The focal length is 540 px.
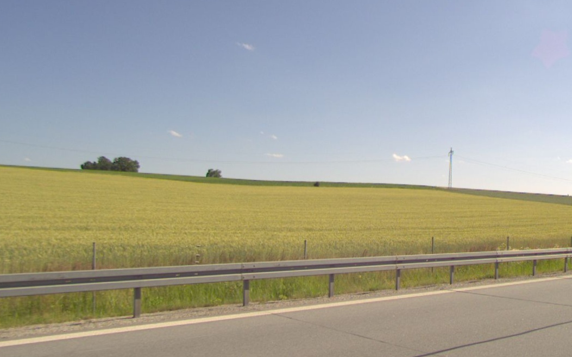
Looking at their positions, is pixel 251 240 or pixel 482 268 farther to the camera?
pixel 251 240

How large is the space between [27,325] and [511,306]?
816 cm

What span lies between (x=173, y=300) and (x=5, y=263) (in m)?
14.9

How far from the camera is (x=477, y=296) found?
1061 centimetres

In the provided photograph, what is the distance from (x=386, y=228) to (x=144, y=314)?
1472 inches

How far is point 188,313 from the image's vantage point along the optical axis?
29.8 feet

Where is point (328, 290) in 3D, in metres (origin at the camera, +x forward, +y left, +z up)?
(12.89, -1.05, -2.61)

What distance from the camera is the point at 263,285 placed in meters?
12.3

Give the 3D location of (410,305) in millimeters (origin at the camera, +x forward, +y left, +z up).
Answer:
(9487, -2271, -2225)

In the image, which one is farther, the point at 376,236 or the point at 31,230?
the point at 376,236

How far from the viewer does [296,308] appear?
9337 millimetres

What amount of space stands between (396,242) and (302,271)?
25.5m

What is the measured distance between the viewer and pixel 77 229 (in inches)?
1249

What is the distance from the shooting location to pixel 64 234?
28.3 meters

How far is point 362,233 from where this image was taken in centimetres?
3967

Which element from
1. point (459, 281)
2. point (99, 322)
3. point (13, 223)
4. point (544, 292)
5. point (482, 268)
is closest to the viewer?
point (99, 322)

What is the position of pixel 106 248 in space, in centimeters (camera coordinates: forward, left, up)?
(2516, 789, -307)

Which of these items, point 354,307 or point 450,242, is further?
point 450,242

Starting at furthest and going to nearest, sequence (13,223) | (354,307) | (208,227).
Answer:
(208,227), (13,223), (354,307)

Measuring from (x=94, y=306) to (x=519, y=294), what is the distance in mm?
8600

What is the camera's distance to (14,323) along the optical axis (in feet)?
30.7

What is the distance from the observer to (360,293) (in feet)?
38.3

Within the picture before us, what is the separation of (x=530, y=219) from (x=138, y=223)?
157ft
